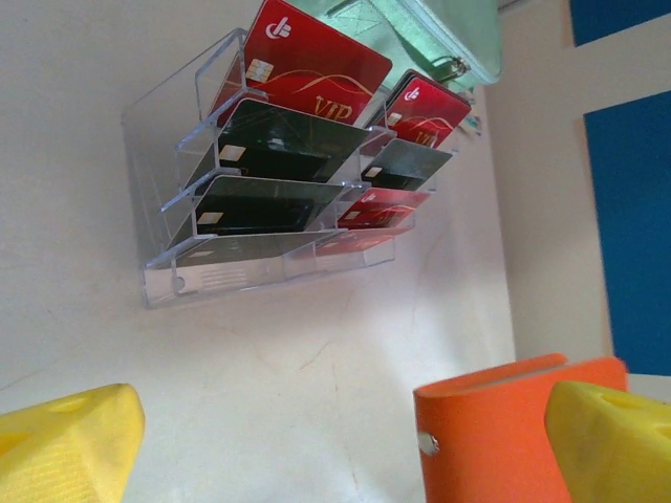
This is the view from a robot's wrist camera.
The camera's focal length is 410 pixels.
Q1. Are the gripper fingertips closer than 10 inches to the red card at (316, 70)? (yes/no)
A1. Yes.

